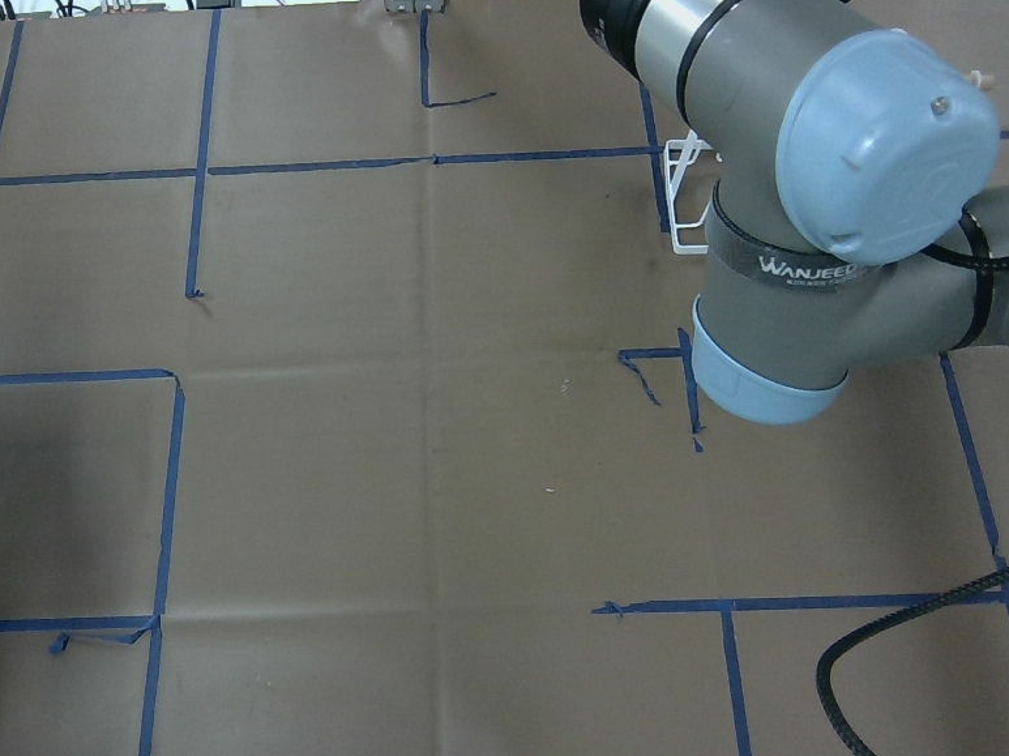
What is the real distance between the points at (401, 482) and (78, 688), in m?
0.327
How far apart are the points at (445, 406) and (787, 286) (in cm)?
49.4
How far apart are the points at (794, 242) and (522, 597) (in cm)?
48.4
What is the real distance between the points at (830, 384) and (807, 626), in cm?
40.7
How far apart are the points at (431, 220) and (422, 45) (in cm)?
23.6
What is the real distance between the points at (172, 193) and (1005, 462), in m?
0.851
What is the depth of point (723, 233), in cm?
40.3
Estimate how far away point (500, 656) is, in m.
0.770
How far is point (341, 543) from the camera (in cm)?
81.1
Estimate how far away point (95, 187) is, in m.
0.993
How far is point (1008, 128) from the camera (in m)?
0.955
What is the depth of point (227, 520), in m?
0.831
